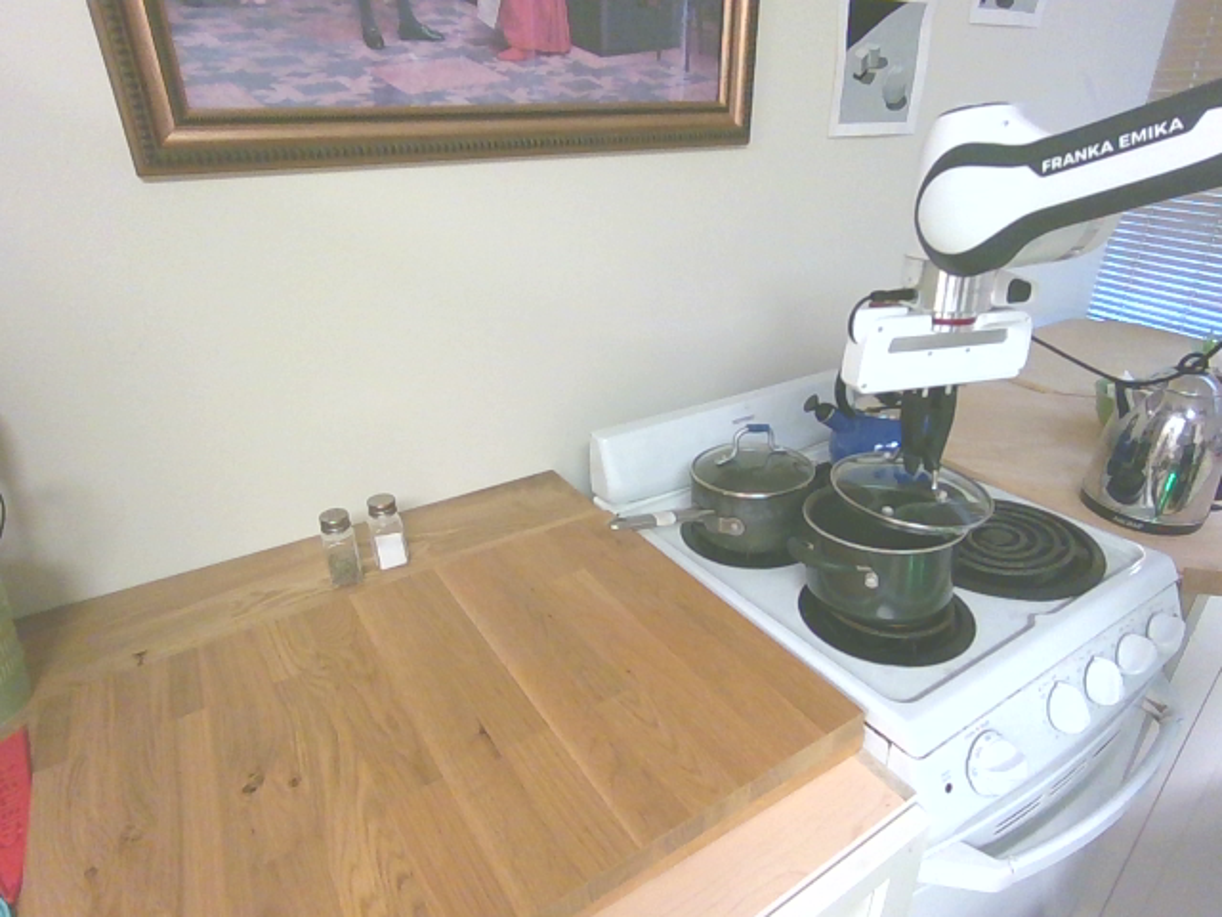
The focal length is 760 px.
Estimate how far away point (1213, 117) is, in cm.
44.9
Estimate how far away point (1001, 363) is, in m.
0.766
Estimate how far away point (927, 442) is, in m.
0.784
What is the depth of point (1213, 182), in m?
0.462
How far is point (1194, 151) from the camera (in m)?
0.459
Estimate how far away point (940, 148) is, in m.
0.668
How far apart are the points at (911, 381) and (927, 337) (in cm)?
4.4
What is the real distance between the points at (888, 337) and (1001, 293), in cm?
11.1
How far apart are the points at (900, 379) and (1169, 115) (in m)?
0.310
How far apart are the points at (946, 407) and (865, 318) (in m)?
0.139
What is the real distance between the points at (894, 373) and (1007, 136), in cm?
21.9
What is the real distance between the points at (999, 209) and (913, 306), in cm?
17.6
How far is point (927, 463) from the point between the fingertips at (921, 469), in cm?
1.0
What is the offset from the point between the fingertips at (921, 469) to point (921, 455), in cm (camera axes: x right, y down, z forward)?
-0.8, -1.4, -2.0
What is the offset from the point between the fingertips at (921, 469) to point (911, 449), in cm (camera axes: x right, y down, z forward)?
-1.5, -2.0, -1.2
